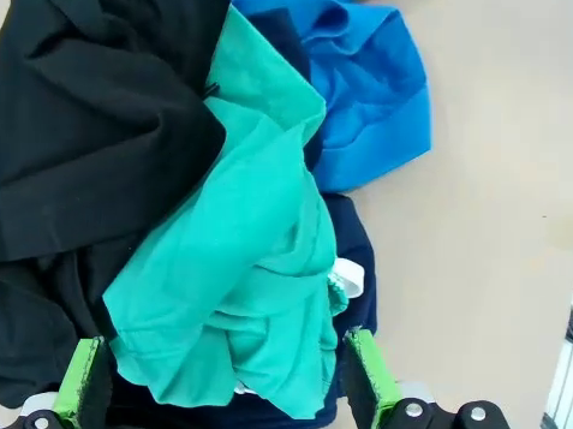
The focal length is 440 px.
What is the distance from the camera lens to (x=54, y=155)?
0.134 meters

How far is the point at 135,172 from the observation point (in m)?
0.133

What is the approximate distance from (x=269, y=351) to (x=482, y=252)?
0.223 meters

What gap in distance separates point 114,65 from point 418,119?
224 millimetres

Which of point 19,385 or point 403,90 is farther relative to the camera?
point 403,90

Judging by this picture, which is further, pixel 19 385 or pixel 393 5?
pixel 393 5

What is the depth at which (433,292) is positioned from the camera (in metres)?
0.318

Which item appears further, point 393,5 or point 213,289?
point 393,5

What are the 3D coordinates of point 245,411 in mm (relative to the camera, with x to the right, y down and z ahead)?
(-23, 119, 242)

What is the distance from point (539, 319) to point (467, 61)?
0.739 feet

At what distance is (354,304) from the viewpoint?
26.8cm

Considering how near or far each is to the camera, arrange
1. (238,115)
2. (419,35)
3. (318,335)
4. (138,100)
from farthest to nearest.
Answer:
(419,35)
(318,335)
(238,115)
(138,100)

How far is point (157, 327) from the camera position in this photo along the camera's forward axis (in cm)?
14.6

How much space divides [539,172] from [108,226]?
0.339 metres

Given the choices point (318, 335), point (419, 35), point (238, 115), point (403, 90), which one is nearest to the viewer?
point (238, 115)

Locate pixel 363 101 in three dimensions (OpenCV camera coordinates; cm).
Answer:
(5.5, -7.9, 29.5)

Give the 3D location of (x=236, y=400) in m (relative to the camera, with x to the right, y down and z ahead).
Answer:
(-0.029, 0.111, 0.242)

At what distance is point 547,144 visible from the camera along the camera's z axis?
0.329 metres

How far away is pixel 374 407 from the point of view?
0.341 ft

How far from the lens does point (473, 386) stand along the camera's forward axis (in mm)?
320

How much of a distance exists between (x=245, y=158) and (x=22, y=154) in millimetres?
81

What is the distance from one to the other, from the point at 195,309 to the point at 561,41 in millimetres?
403

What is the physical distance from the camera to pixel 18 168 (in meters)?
0.134
